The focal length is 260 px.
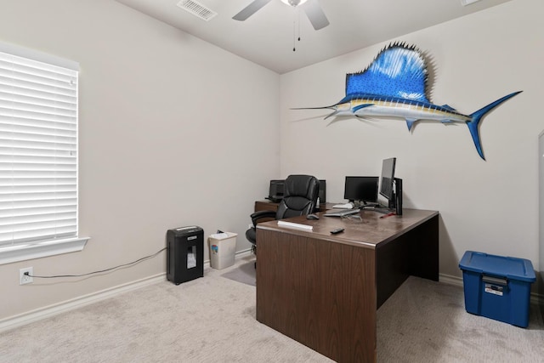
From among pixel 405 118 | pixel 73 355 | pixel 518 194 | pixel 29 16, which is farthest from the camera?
pixel 405 118

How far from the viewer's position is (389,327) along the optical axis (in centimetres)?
203

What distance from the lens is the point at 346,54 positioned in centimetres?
360

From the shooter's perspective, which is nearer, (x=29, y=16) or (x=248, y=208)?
(x=29, y=16)

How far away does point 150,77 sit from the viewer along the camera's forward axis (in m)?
2.79

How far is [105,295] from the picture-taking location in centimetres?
247

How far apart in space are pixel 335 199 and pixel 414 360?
227 cm

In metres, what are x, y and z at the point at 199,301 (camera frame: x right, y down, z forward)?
(-0.67, 1.10, 2.43)

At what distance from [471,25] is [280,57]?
2.19 metres

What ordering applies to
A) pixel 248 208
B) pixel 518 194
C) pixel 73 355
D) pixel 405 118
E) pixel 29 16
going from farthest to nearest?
pixel 248 208 > pixel 405 118 > pixel 518 194 > pixel 29 16 > pixel 73 355

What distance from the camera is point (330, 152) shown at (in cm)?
379

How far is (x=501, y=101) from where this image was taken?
8.41ft

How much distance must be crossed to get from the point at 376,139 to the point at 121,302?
3296mm

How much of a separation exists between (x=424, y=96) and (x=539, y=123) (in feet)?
3.33

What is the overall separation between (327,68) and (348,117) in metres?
0.82

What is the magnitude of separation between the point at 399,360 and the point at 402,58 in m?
3.07

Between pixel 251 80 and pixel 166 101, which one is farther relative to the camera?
pixel 251 80

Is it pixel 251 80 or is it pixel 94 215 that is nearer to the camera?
pixel 94 215

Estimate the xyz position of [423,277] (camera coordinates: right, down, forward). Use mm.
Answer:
(1731, 1096, 3012)

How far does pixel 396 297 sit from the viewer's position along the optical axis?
2.54 m

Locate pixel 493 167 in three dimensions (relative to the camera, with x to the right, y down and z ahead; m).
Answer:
(2.20, -0.13, 2.62)

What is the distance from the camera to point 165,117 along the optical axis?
2924mm

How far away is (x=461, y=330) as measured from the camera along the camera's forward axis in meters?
1.99
